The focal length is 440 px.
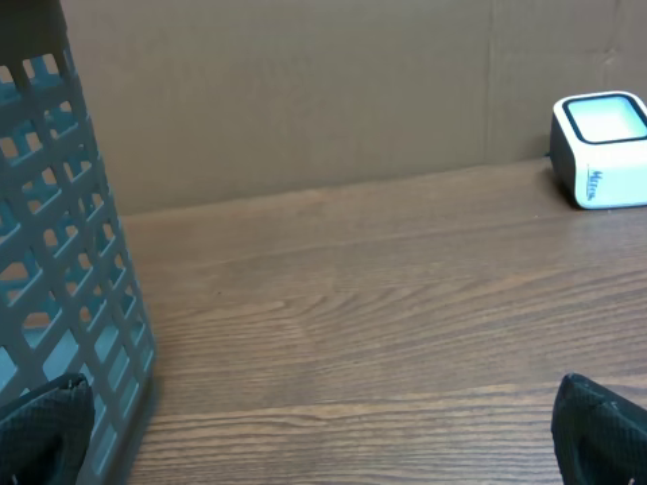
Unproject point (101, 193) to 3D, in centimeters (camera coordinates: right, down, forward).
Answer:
(-12.8, -2.8, 25.0)

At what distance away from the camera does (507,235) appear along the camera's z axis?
0.45 m

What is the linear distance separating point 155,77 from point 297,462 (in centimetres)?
51.7

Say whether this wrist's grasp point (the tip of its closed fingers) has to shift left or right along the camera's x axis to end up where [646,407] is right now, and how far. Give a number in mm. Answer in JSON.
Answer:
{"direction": "right", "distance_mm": 196}

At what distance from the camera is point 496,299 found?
1.202 ft

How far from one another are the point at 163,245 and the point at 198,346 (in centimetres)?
21.9

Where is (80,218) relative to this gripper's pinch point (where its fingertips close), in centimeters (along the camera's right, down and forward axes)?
(-12.3, -4.6, 12.7)

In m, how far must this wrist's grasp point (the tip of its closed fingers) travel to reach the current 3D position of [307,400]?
0.23

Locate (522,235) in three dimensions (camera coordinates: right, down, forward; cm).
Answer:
(20.1, -0.8, 44.5)

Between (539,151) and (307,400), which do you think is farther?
(539,151)

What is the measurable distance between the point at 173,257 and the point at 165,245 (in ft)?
0.13

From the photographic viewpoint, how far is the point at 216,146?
62.1 centimetres

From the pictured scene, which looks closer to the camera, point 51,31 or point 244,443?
point 51,31

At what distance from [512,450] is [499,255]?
0.683 ft

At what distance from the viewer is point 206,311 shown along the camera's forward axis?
0.42m

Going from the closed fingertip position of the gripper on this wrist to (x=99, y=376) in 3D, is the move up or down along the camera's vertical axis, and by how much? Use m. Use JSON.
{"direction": "down", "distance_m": 0.038}

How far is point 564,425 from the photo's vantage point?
0.276ft

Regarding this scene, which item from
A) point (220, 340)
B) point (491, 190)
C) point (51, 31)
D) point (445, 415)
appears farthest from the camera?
point (491, 190)

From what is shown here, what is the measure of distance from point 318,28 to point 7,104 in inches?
17.28

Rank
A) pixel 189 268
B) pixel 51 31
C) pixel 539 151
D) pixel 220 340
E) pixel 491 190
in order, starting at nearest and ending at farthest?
pixel 51 31
pixel 220 340
pixel 189 268
pixel 491 190
pixel 539 151

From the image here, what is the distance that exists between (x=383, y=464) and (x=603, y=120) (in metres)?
0.43

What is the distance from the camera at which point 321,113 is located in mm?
592

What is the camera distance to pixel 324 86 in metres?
0.57

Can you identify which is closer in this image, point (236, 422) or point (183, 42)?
point (236, 422)

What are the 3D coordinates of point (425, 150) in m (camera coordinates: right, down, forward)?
(0.140, -0.128, 0.608)

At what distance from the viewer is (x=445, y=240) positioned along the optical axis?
0.46m

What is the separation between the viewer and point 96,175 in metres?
0.25
